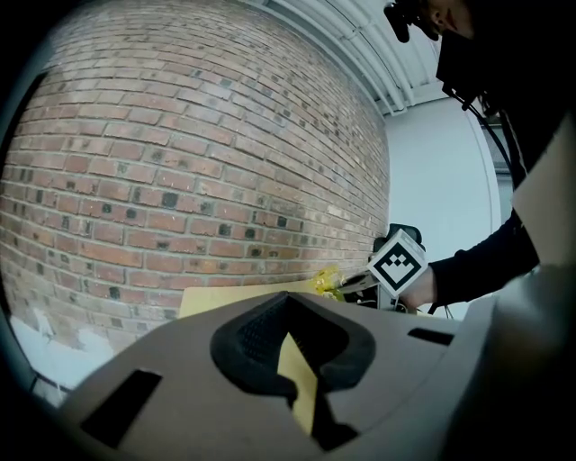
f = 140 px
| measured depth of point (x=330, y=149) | 66.2 centimeters |
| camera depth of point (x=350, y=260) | 84.8 centimeters |
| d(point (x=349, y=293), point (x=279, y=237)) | 34.3 centimeters |
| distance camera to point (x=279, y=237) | 52.0 centimeters |
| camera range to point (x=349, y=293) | 21.9 centimeters |
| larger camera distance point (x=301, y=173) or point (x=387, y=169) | Point (x=387, y=169) |
